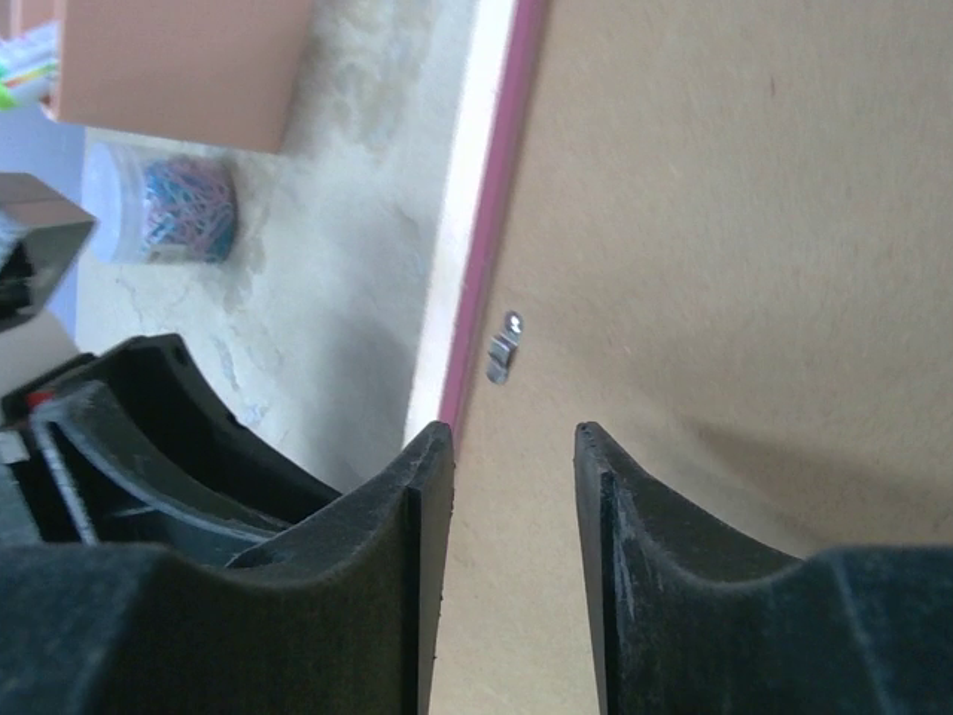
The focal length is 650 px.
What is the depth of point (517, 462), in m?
0.201
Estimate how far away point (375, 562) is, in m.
0.074
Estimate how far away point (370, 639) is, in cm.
6.4
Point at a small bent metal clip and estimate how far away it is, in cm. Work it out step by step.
Pixel: (501, 350)
Edges: (491, 382), (515, 311)
Apparent size = sqrt((515 - 491)**2 + (382 - 311)**2) = 75 px
Physical size ~ 2.4 cm
Distance = focal length * physical size / apparent size = 650 * 2.4 / 75 = 20.8 cm
